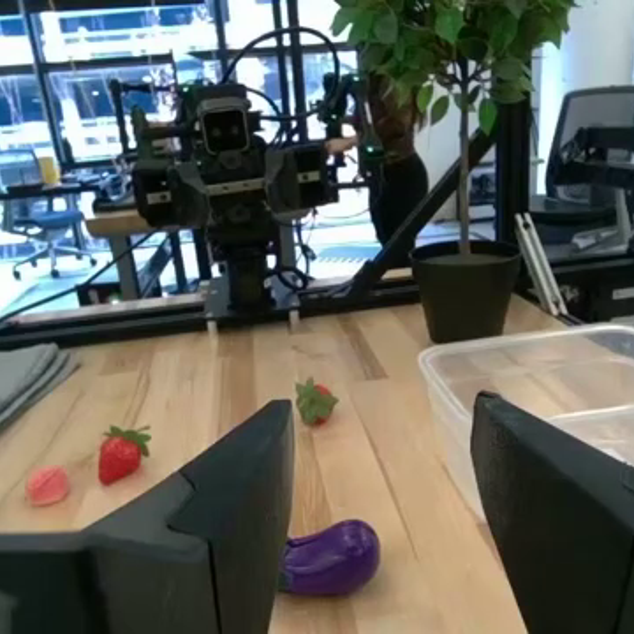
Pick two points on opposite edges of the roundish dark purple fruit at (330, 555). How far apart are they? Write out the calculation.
Real size: about 3.3 cm
Opposite edges: (330, 529), (330, 594)
Size in pixels = 594 - 529 = 65 px
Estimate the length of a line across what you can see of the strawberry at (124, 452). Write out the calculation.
Real size: about 3.4 cm
Opposite edges: (123, 475), (126, 429)
Size in pixels = sqrt((126 - 123)^2 + (475 - 429)^2) = 46 px
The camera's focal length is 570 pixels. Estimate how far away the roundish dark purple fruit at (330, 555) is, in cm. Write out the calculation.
Distance = focal length * real size / size in pixels = 570 * 3.3 / 65 = 28.9 cm
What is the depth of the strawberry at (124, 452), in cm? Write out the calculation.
Distance = focal length * real size / size in pixels = 570 * 3.4 / 46 = 42.1 cm
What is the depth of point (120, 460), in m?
0.432
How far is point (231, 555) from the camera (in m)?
0.065
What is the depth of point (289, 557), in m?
0.310
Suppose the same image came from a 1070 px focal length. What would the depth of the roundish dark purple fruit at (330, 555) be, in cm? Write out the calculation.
Distance = focal length * real size / size in pixels = 1070 * 3.3 / 65 = 54.3 cm
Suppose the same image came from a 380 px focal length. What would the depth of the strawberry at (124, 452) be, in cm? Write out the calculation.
Distance = focal length * real size / size in pixels = 380 * 3.4 / 46 = 28.1 cm
